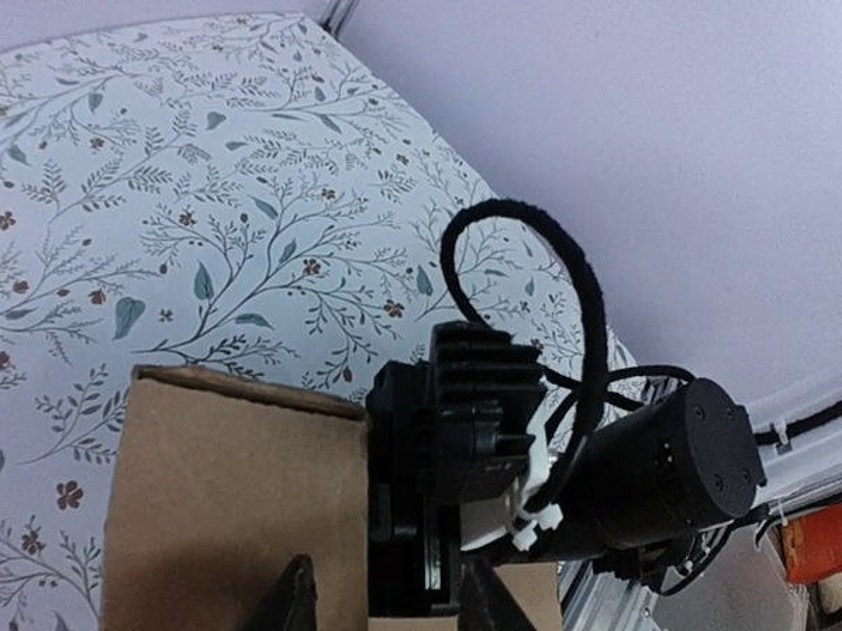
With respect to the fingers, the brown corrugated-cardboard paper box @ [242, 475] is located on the left.
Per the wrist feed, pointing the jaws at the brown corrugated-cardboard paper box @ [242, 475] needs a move up.
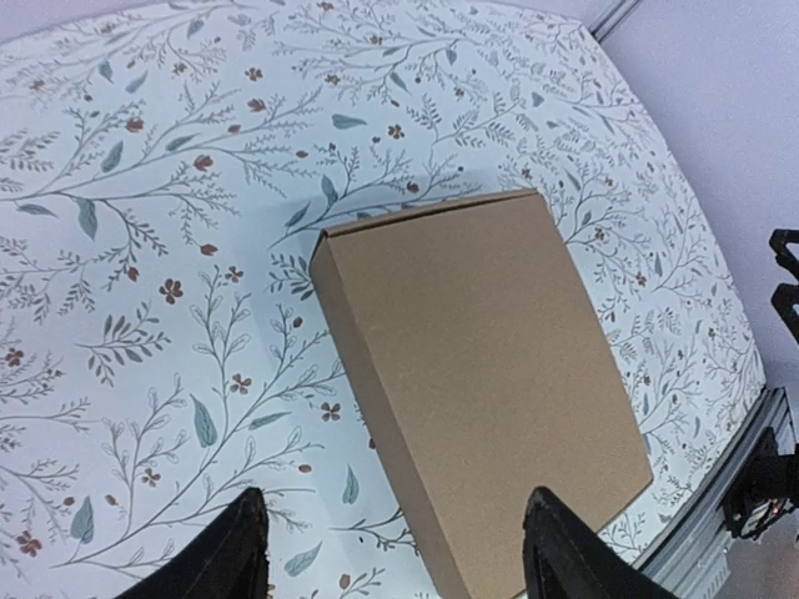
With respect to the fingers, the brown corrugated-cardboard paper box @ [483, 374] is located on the right.
